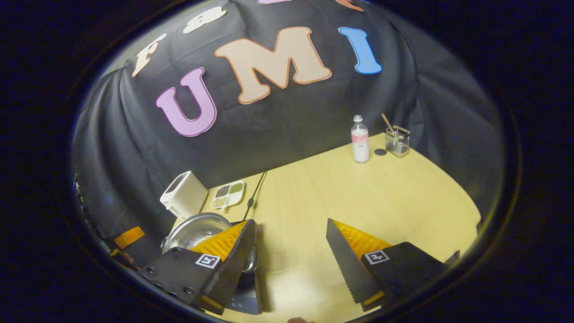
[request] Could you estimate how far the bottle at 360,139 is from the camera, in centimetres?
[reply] approximately 43.7 cm
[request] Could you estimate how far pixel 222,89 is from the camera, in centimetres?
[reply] approximately 41.7 cm
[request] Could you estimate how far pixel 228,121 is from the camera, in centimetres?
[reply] approximately 49.8 cm
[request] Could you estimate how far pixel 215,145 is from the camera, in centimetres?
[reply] approximately 55.1 cm
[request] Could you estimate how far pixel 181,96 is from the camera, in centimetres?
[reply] approximately 39.7 cm
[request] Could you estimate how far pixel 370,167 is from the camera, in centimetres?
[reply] approximately 46.3 cm
